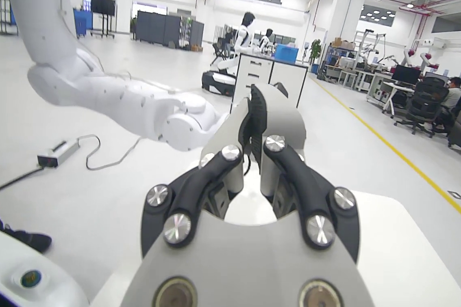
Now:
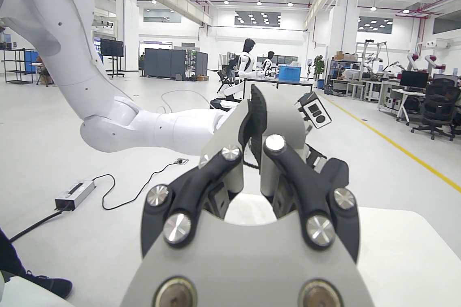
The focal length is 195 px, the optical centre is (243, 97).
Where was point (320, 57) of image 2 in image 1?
[317, 41]
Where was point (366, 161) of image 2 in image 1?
[348, 147]
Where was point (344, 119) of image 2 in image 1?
[332, 105]
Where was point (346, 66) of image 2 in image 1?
[342, 54]
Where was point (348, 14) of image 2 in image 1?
[352, 1]
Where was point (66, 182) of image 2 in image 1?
[50, 141]
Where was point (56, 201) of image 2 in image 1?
[39, 157]
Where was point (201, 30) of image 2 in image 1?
out of view
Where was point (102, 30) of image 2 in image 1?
out of view
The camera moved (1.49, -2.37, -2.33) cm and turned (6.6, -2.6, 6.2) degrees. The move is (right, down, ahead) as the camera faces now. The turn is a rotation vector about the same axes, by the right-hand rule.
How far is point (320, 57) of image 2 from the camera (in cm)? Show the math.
Match in image 1: (317, 41)
Lens distortion: small
Corrected for the turn = (317, 41) rotated by (-6.6, 2.6, -6.2) degrees = (320, 56)
Disparity in y = 56 - 57 = -1 px, too small to triangulate
Depth by eye ≈ 657.6 cm
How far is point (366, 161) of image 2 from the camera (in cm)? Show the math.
Match in image 1: (348, 147)
Lens distortion: small
Corrected for the turn = (348, 147) rotated by (-6.6, 2.6, -6.2) degrees = (370, 160)
Disparity in x = 370 - 366 = 4 px, too small to triangulate
Depth by eye ≈ 236.4 cm
